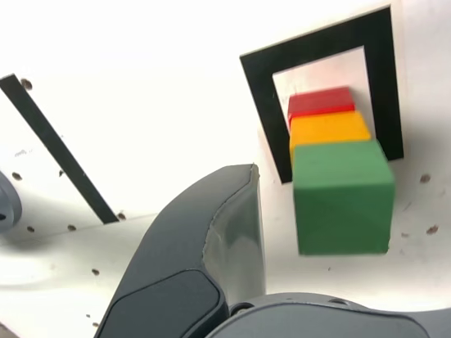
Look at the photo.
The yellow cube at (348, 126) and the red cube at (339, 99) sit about 3.5 centimeters from each other.
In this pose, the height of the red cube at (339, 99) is 3.7 centimeters.
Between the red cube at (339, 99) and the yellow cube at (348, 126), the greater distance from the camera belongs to the red cube.
